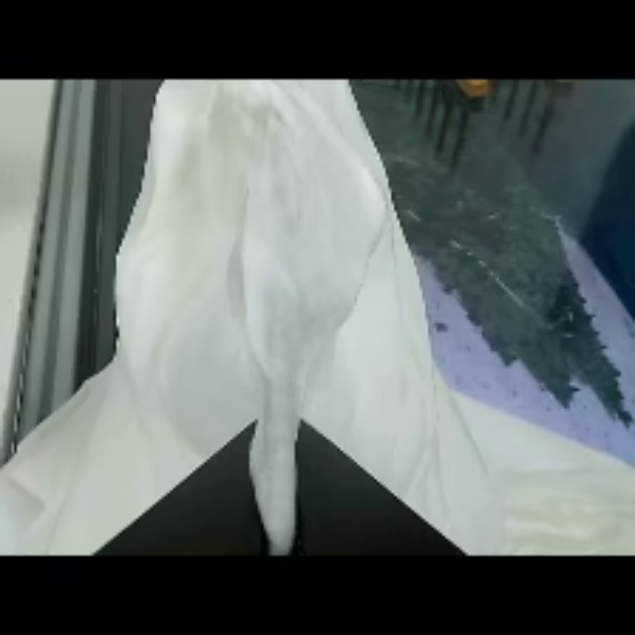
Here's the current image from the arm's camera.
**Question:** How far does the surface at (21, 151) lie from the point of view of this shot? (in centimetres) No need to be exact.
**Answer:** 64 cm

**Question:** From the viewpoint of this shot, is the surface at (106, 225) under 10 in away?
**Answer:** no

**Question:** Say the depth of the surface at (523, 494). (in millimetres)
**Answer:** 377 mm

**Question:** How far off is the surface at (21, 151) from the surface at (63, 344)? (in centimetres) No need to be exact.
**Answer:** 26 cm

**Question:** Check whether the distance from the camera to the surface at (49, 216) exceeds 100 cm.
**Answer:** no

